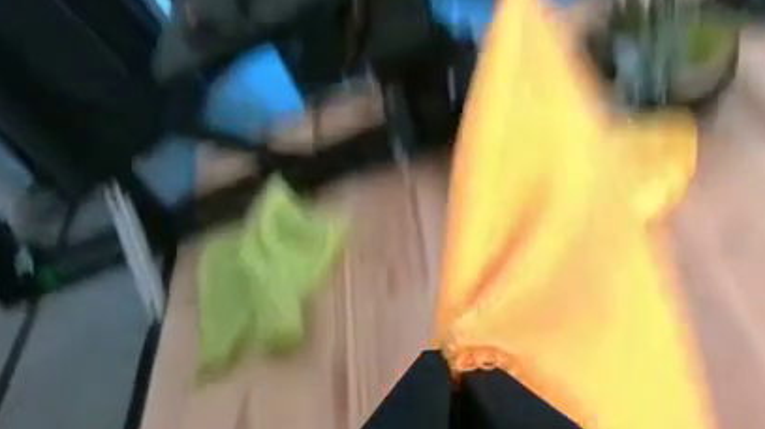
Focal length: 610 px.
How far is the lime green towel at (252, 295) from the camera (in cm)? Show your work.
Real span ≈ 19.4 cm
Edge pixels: (221, 372), (294, 192)
Span in the image = √((294 - 221)² + (372 - 192)²) = 194 px
Distance from the camera = focal length · real span / span in the image = 610 · 19.4 / 194 = 61.0 cm
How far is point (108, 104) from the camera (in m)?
0.621
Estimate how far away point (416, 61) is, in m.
0.599
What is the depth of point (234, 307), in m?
0.618
